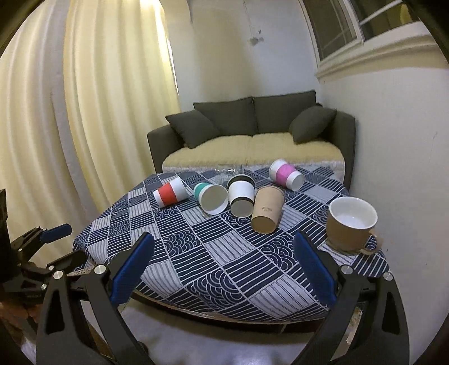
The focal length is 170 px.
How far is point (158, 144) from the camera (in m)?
1.109
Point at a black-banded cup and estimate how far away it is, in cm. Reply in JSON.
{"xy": [241, 194], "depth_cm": 38.0}
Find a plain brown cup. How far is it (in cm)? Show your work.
Pixel: (267, 210)
Edges: (253, 207), (281, 212)
Size in pixels = sqrt((281 - 253)**2 + (212 - 207)**2) = 28 px
Actual size ~ 5.7 cm
Distance = focal length * actual size / size in pixels = 170 * 5.7 / 28 = 34.6 cm
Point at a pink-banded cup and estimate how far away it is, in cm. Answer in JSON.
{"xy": [286, 175], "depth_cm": 45.1}
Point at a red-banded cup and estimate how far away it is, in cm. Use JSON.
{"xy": [169, 192], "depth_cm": 46.9}
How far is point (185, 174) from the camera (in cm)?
70.9
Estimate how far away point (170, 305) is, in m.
0.286
